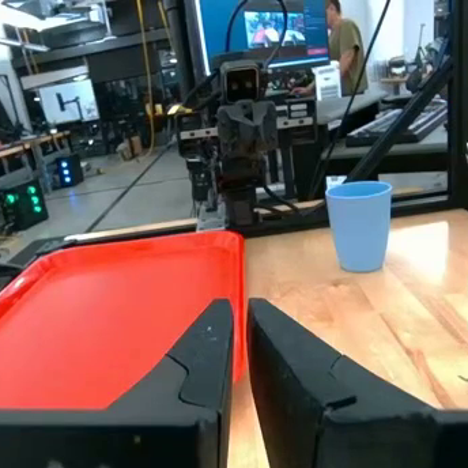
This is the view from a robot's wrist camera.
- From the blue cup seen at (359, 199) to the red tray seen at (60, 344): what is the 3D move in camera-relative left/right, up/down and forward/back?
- 34.3 cm left, 16.6 cm down, 1.1 cm back
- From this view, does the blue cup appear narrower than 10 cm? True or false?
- true
